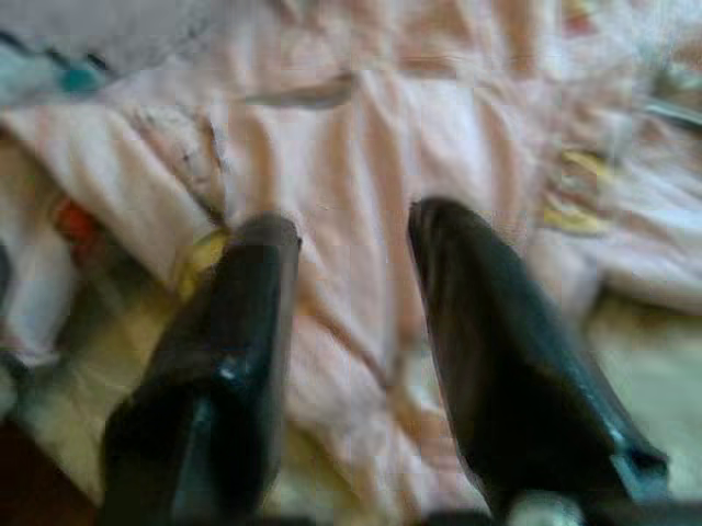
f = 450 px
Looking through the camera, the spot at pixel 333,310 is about twenty-five centimetres away.
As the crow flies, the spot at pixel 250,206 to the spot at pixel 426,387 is fifteen centimetres.
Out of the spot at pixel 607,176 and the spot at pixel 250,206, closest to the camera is the spot at pixel 250,206.
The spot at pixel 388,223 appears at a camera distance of twenty-seven centimetres.
